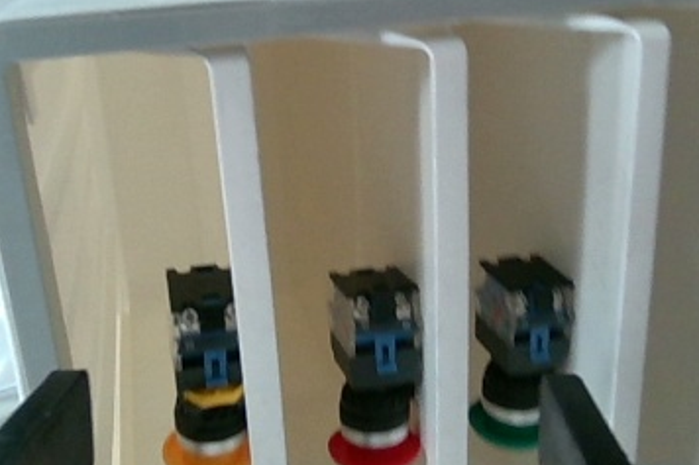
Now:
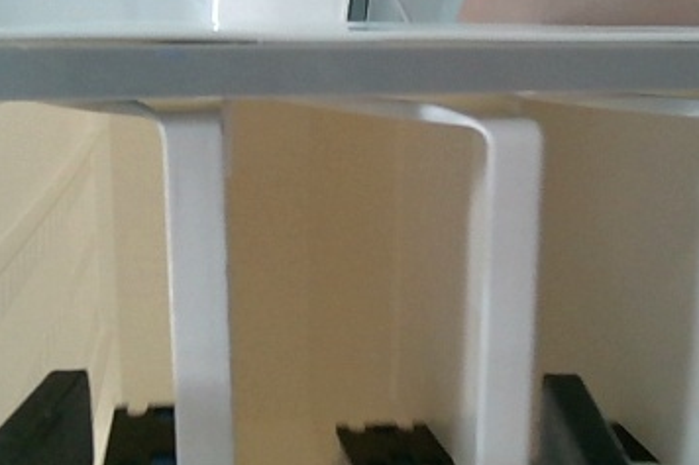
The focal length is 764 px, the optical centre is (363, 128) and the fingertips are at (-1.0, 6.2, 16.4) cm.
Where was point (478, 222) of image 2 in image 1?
[425, 121]
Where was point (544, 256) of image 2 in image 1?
[475, 140]
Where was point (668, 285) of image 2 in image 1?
[563, 151]
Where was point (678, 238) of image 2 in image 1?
[568, 116]
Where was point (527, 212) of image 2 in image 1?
[458, 106]
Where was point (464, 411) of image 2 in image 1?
[423, 256]
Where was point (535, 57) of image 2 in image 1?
out of view
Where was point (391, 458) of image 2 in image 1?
[373, 289]
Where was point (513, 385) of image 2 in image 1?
[457, 237]
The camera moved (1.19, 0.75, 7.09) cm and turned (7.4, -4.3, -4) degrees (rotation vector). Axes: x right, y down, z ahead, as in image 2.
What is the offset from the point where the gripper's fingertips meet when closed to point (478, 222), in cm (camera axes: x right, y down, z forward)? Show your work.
Same point in image 1: (425, 121)
Lens distortion: small
Corrected for the turn = (425, 121) rotated by (-7.4, 4.3, 4) degrees = (481, 227)
Shift in y = 227 - 222 = 5 px, too small to triangulate
Depth ≈ 17.1 cm
Right of the camera = (x - centre x) * depth / focal length = (478 - 363) * 17.1 / 764 = 2.6 cm
Down from the camera = (y - centre y) * depth / focal length = (222 - 128) * 17.1 / 764 = 2.1 cm
Offset = (right, down, depth) - fingertips = (2.6, 2.1, 17.1) - (-1.0, 6.2, 16.4) = (3.6, -4.1, 0.7) cm
Between the fingers? no
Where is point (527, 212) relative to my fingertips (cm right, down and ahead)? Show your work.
Same point in image 1: (458, 106)
Lens distortion: small, but the shift is too small to rely on once the turn is undone
Depth ≈ 16.5 cm
Right of the camera = (x - centre x) * depth / focal length = (527 - 363) * 16.5 / 764 = 3.5 cm
Down from the camera = (y - centre y) * depth / focal length = (212 - 128) * 16.5 / 764 = 1.8 cm
Offset = (right, down, depth) - fingertips = (3.5, 1.8, 16.5) - (-1.0, 6.2, 16.4) = (4.5, -4.4, 0.1) cm
Between the fingers? no
